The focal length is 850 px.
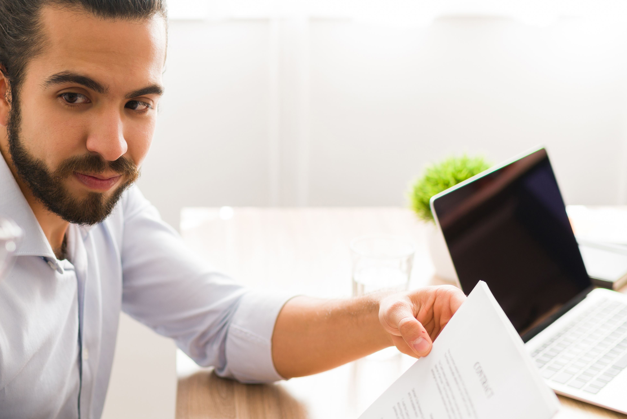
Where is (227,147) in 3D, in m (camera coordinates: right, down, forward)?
(-0.21, -0.15, 2.13)

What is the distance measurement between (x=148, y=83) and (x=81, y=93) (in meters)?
0.09

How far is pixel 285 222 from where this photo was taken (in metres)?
1.67

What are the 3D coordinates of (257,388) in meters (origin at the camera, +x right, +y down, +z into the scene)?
(-0.07, 0.23, 1.09)

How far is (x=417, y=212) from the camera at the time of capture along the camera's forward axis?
55.8 inches

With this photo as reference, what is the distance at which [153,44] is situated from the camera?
1.10m

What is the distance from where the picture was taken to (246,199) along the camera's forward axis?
7.19ft

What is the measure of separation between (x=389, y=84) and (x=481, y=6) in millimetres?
262

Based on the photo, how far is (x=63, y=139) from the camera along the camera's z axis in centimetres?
107

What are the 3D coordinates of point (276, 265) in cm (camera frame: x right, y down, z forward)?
(-6, 10, 145)

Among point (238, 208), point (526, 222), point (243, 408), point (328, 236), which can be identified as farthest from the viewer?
point (238, 208)

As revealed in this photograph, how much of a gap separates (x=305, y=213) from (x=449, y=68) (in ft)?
2.04

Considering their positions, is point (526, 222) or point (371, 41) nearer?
point (526, 222)

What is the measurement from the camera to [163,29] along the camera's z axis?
1.14 meters

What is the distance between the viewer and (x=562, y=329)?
1203 mm

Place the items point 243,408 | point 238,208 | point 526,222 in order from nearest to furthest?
point 243,408
point 526,222
point 238,208

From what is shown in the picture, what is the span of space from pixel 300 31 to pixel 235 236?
65 centimetres

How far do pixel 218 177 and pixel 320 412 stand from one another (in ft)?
3.97

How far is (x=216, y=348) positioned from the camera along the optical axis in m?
1.12

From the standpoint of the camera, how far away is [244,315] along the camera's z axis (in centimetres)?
113

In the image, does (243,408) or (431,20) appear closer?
(243,408)

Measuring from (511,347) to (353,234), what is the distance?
94 centimetres
